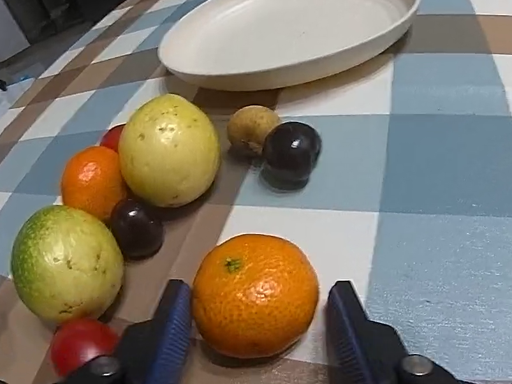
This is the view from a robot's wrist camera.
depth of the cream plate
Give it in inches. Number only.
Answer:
11
